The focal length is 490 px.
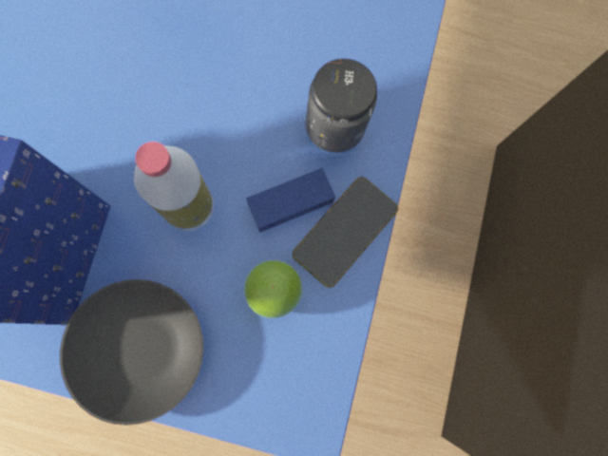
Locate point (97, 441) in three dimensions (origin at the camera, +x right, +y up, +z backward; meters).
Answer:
(-0.509, -0.526, -1.205)

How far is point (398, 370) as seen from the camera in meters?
1.273

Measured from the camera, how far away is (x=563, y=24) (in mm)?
1512

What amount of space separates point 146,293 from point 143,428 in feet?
2.611

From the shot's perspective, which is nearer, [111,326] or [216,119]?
[111,326]

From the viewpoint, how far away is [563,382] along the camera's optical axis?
0.788 metres

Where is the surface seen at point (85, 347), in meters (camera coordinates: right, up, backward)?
(-0.252, -0.138, -0.566)

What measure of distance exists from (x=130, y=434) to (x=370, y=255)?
919 millimetres

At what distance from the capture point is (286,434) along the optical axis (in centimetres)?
56.9

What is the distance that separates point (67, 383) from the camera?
1.766 feet

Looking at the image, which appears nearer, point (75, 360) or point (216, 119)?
point (75, 360)

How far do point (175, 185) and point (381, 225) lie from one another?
0.267m

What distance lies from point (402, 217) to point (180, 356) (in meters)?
0.908

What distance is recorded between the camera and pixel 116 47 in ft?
2.168

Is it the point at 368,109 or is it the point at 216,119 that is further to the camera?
the point at 216,119

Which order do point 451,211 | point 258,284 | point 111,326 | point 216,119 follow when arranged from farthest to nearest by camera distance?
point 451,211 → point 216,119 → point 111,326 → point 258,284

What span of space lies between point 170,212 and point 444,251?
98.5 cm

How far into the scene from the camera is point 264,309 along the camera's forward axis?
54.6 centimetres

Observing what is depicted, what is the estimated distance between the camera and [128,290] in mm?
572

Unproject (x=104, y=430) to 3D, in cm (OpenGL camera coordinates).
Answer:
(-49.5, -50.2, -121.1)

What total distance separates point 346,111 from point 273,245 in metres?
0.188

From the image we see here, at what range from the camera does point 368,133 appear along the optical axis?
0.651m

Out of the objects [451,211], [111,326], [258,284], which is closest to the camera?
[258,284]
